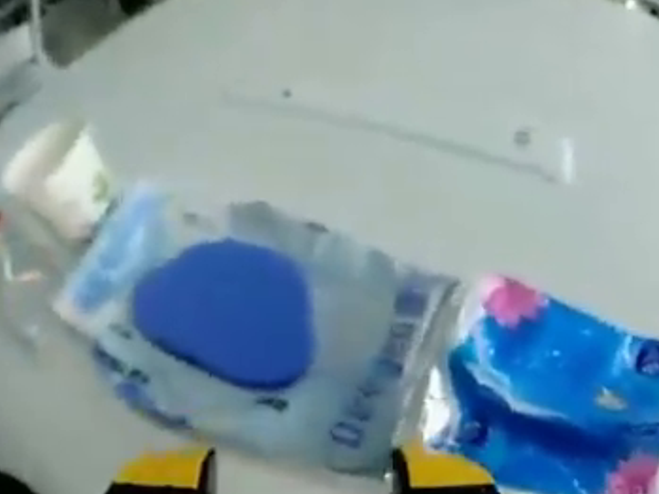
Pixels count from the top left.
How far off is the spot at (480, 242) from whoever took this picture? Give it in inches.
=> Maybe 8.5 in.
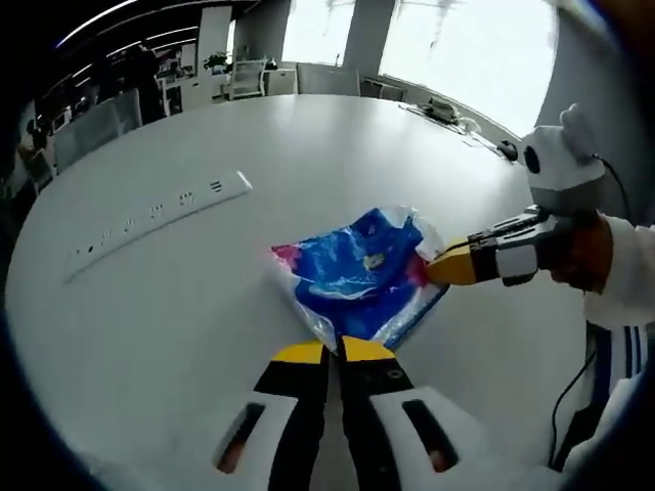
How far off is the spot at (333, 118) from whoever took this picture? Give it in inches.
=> Maybe 20.1 in.
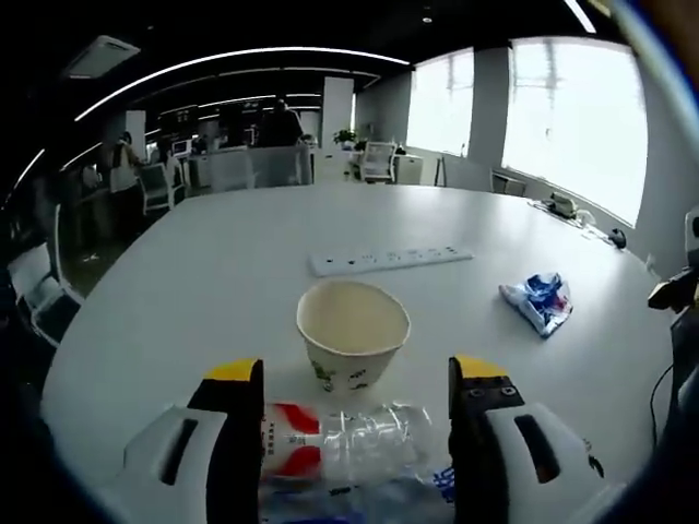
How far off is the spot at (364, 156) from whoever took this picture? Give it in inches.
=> Maybe 116.6 in.
